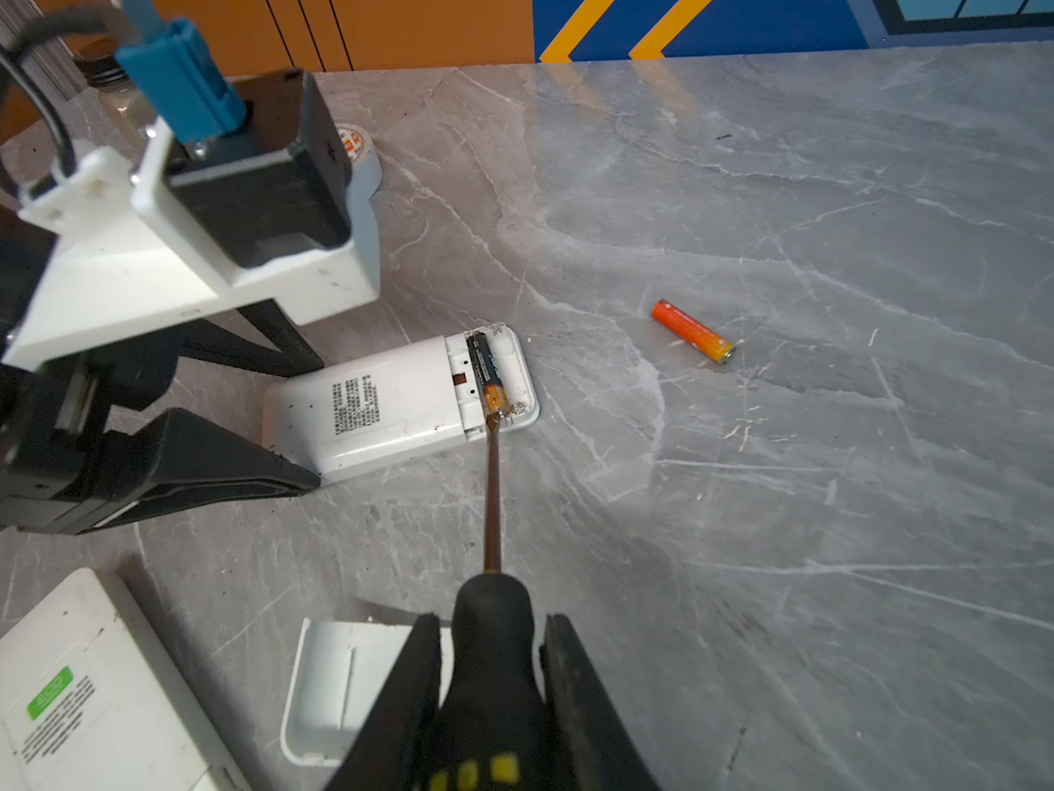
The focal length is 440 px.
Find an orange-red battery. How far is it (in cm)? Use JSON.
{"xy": [666, 314], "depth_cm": 22.4}
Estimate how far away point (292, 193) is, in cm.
9.4
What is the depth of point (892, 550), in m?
0.160
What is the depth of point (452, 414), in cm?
19.8
